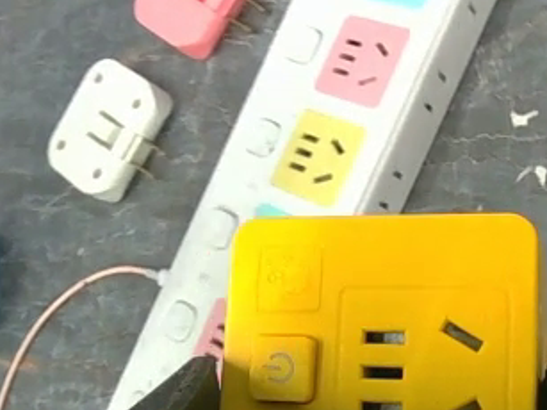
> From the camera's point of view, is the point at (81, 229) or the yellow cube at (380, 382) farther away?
the point at (81, 229)
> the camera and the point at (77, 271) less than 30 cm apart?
no
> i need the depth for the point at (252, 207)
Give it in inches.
about 12.6 in
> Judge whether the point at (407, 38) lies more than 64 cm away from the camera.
no
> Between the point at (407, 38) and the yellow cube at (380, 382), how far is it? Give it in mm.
about 196 mm
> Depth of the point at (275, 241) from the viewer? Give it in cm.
about 14.2 cm
